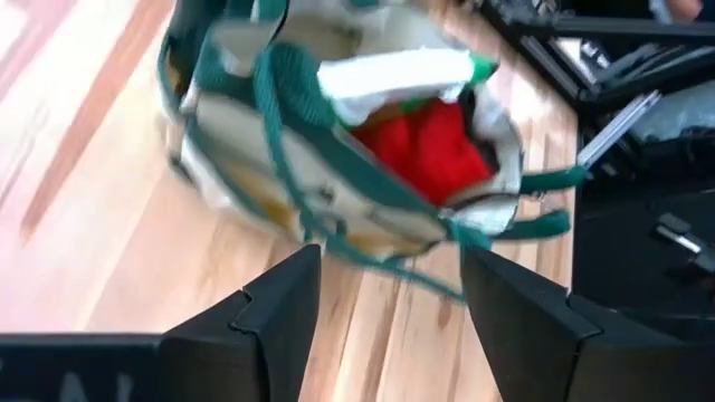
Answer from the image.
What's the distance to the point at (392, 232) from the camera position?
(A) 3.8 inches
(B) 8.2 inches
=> B
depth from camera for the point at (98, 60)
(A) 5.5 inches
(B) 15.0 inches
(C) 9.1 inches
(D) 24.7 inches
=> C
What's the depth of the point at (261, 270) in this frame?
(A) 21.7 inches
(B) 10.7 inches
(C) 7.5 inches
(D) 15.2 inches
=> B
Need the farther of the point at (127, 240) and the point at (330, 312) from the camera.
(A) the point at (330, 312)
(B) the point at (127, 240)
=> A
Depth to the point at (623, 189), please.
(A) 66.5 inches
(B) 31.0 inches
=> B
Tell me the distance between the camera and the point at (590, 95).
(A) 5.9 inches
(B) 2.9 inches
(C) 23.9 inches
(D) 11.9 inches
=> C
